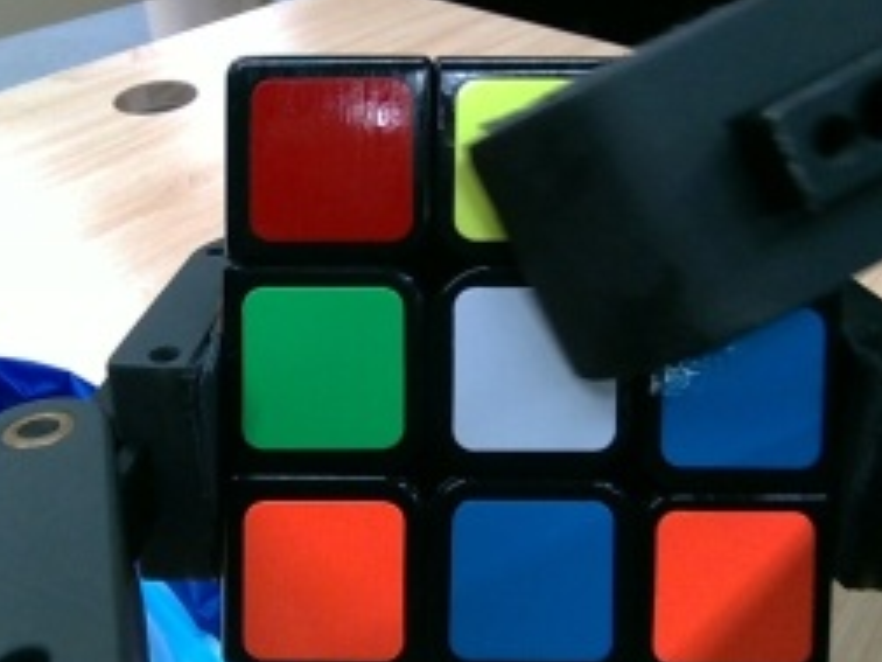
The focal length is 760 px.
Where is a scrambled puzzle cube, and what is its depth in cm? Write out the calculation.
Position in the image: (519, 376)
Endpoints: (218, 361), (831, 374)
Size in the image = sqrt((831 - 218)^2 + (374 - 361)^2) = 613 px
Physical size: about 5.7 cm
Depth = focal length * physical size / size in the image = 760 * 5.7 / 613 = 7.1 cm
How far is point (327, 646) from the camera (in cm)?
7.3
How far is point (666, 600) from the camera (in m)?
0.071
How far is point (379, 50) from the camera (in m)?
0.510
